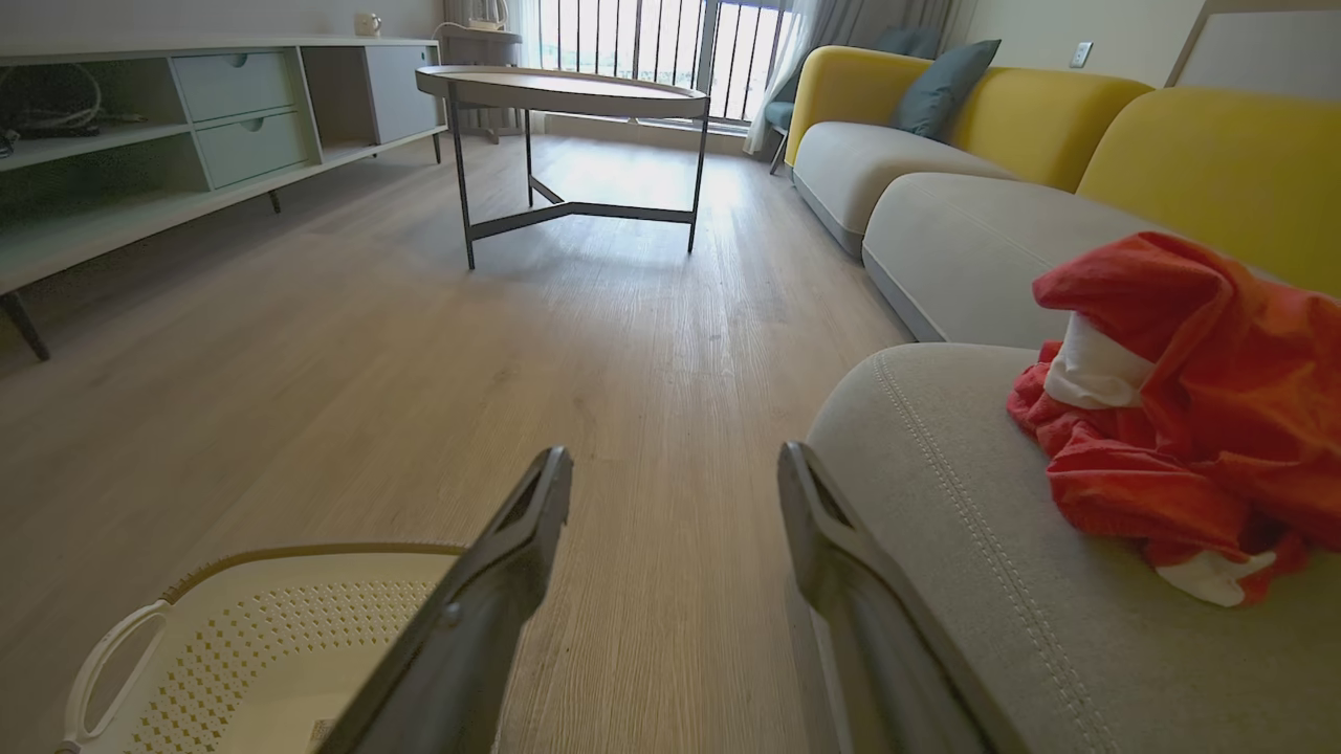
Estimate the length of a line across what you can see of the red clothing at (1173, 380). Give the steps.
True span ≈ 18.2 cm
Opposite edges: (1173, 236), (1173, 582)
Apparent span = 582 - 236 = 346 px
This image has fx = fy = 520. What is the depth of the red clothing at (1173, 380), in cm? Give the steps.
Depth = focal length · true span / apparent span = 520 · 18.2 / 346 = 27.4 cm
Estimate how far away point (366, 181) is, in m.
2.182
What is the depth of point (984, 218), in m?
1.058
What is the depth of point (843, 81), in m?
2.570
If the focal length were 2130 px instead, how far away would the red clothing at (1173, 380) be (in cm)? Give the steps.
Depth = focal length · true span / apparent span = 2130 · 18.2 / 346 = 112.0 cm
